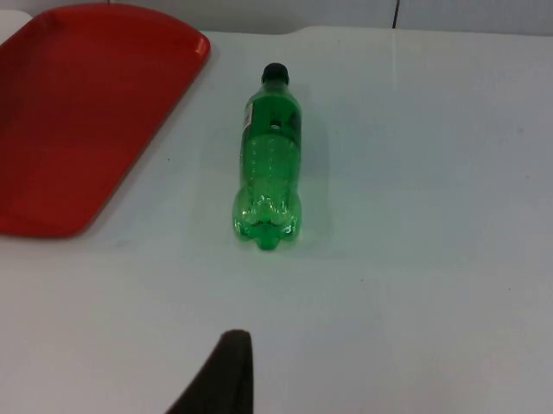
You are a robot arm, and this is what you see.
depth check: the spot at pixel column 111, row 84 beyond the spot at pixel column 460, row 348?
Yes.

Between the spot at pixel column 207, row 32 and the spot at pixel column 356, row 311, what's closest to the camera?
The spot at pixel column 356, row 311.

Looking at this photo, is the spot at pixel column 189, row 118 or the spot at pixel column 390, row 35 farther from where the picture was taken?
The spot at pixel column 390, row 35.

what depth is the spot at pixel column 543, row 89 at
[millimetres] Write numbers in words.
Six hundred thirty-three millimetres.

